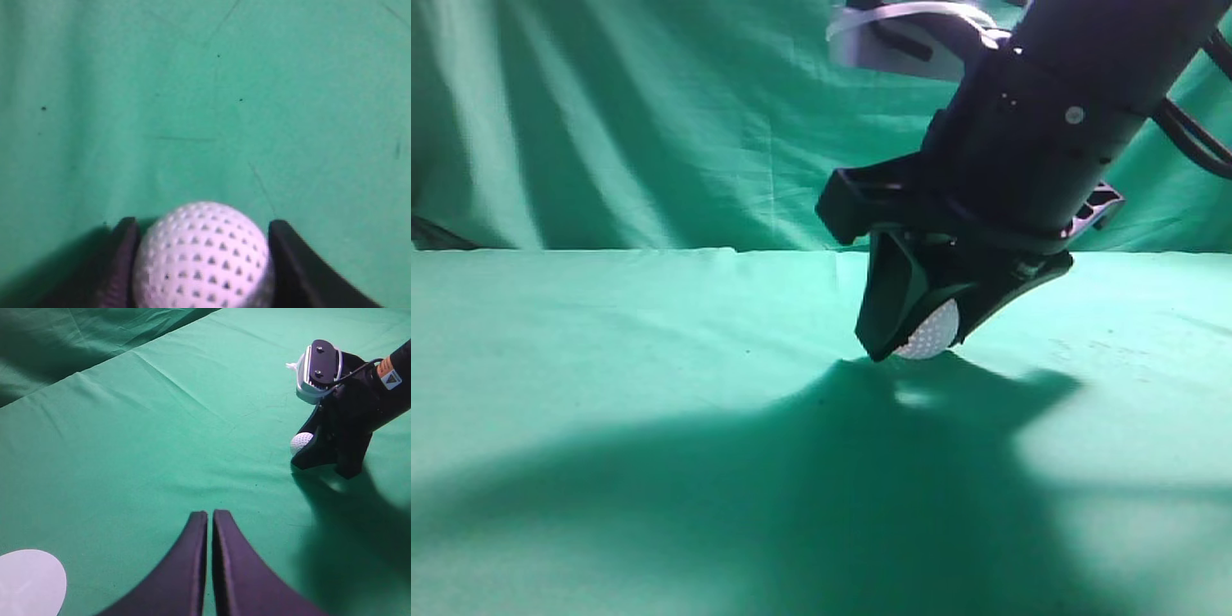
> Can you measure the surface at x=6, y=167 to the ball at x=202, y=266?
9.3 centimeters
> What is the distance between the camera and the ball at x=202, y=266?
9.3 centimeters
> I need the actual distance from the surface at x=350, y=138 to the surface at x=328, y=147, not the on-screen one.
1.0 centimeters
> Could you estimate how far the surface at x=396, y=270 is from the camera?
14.2 centimeters
